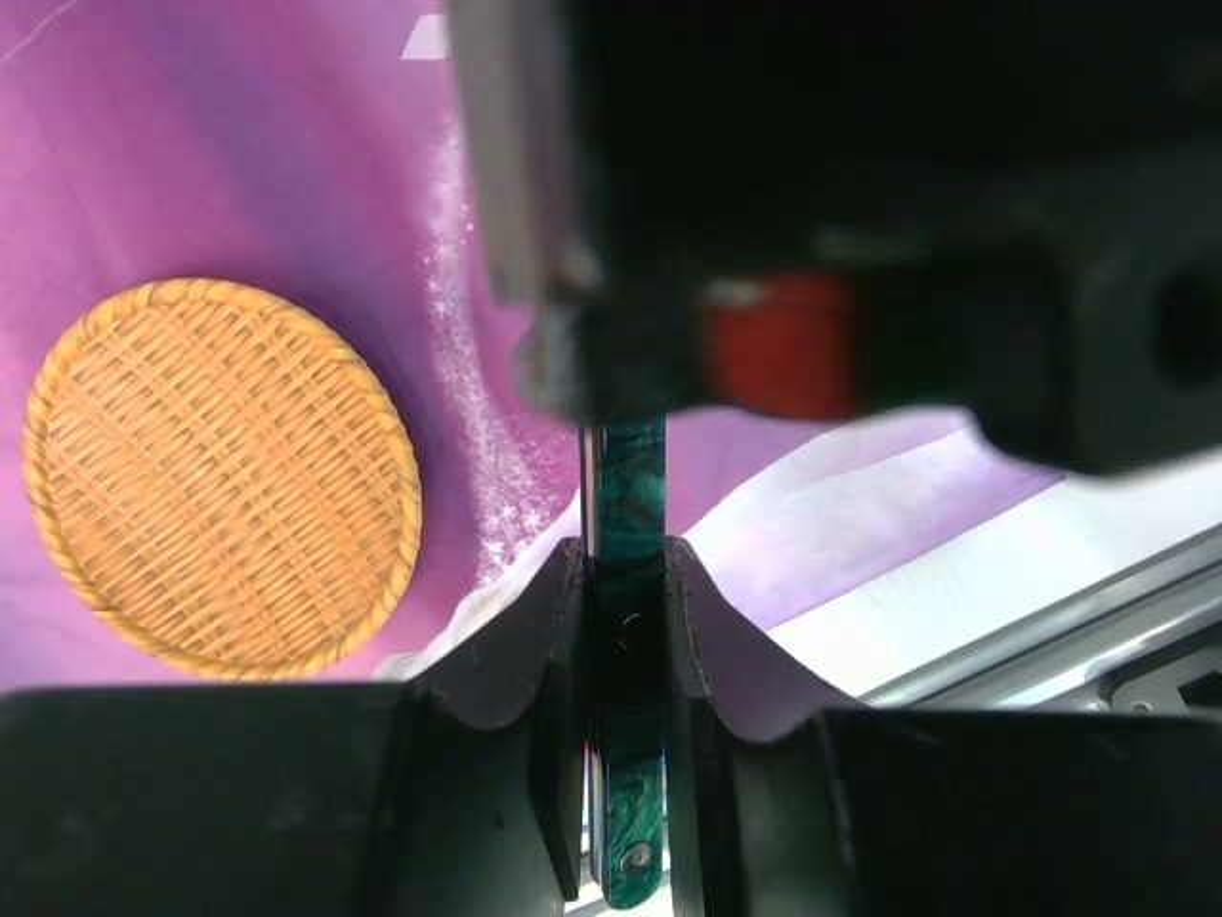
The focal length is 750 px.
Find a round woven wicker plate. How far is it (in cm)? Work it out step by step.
Pixel: (222, 482)
Edges: (78, 324), (368, 638)
Span in the image = sqrt((368 - 78)**2 + (638 - 324)**2) = 427 px
Actual span ~ 17.7 cm
Distance = focal length * actual span / span in the image = 750 * 17.7 / 427 = 31.1 cm
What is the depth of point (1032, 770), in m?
0.031
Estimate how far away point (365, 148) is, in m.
0.296
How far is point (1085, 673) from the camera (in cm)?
31.8
